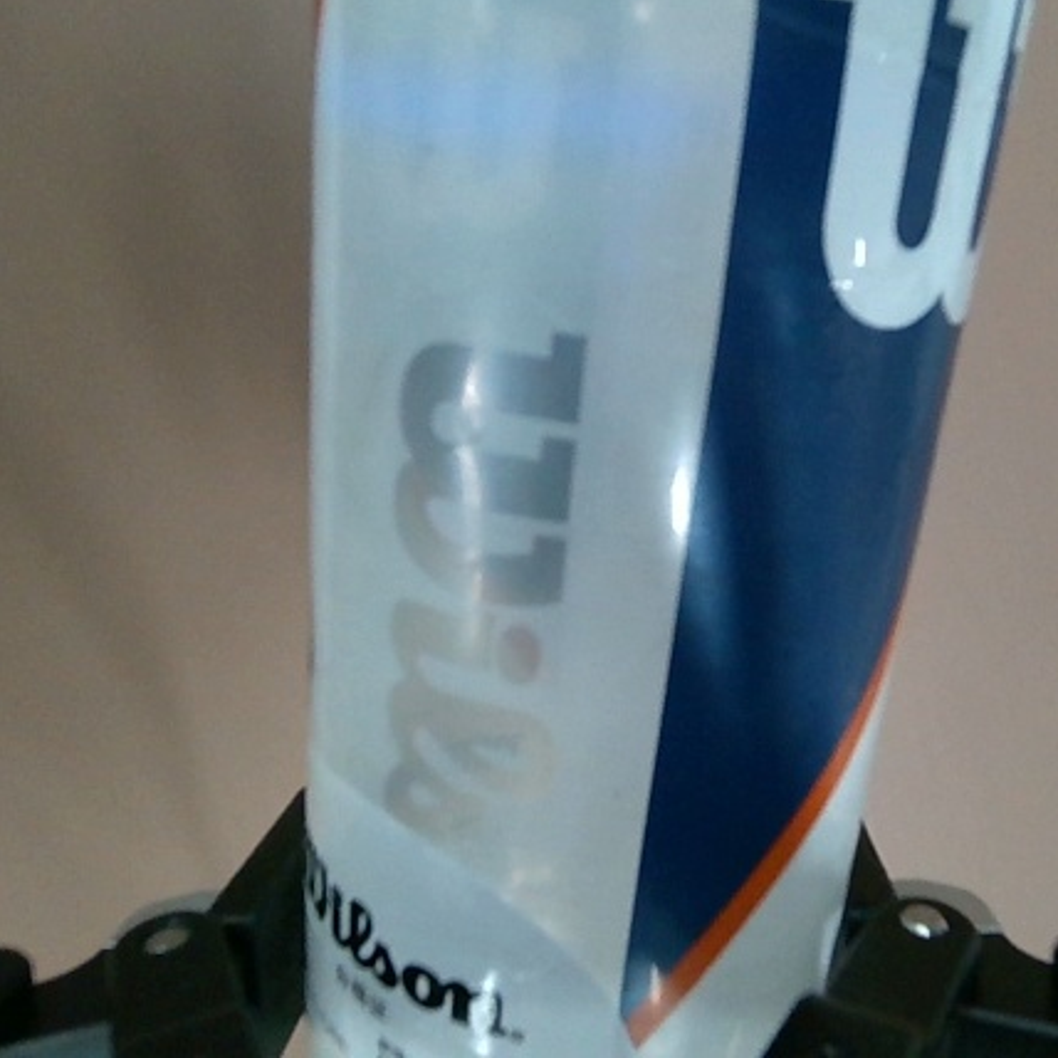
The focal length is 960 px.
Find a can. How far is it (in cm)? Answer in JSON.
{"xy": [661, 129], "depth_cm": 8.3}
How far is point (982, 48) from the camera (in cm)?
8.7
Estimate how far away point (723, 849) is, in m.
0.104
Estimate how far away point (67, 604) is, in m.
0.254
